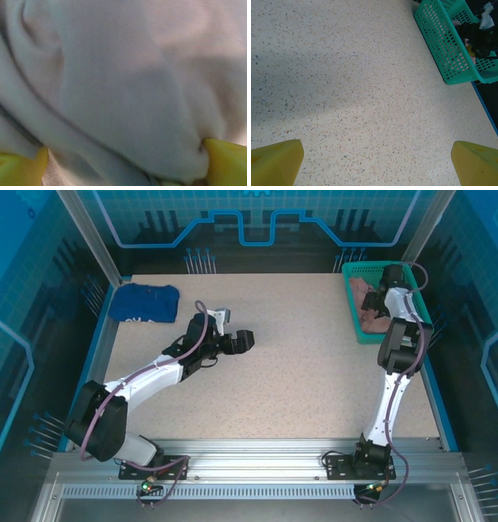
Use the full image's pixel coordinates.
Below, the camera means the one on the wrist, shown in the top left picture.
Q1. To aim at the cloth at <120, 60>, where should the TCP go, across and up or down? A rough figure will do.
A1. Before approaching the cloth at <120, 60>, the arm must first move 0 inches left and 2 inches up.

